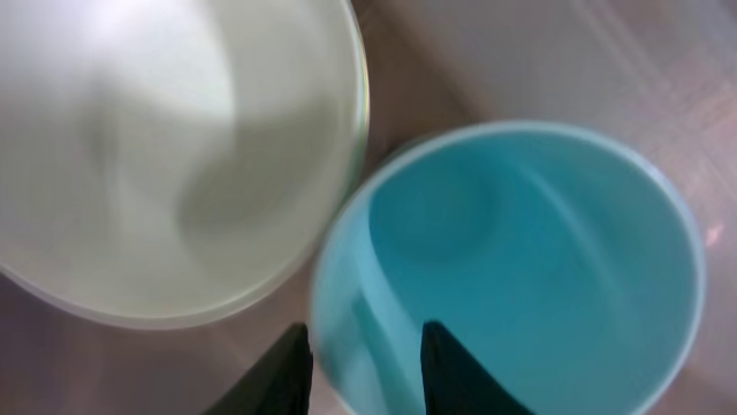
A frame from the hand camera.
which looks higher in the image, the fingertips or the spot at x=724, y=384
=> the fingertips
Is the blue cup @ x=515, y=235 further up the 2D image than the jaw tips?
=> yes
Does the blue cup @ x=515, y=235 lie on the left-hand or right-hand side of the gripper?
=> right
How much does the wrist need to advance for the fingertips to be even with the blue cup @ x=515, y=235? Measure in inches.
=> 1.8
